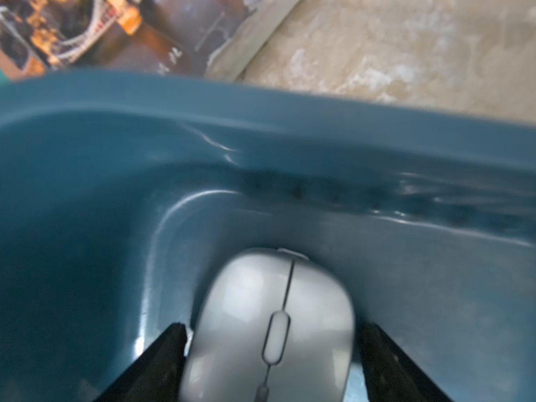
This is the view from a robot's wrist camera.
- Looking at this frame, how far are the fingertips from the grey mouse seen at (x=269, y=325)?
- around 22 mm
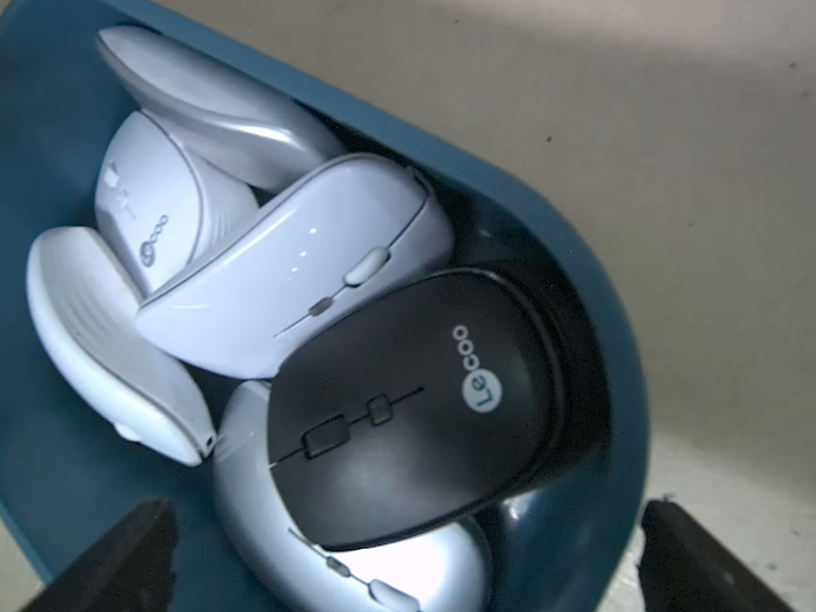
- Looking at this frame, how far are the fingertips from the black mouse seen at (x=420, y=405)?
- around 35 mm
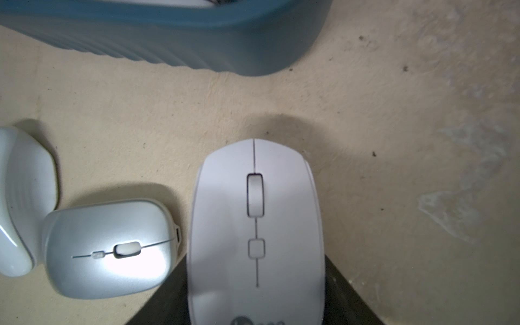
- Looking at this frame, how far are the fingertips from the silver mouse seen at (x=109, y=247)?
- around 96 mm
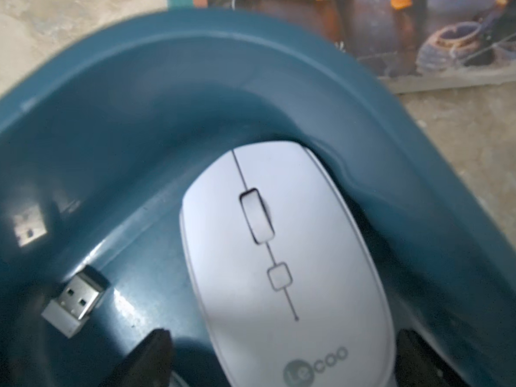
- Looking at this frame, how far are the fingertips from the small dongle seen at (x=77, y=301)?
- around 85 mm
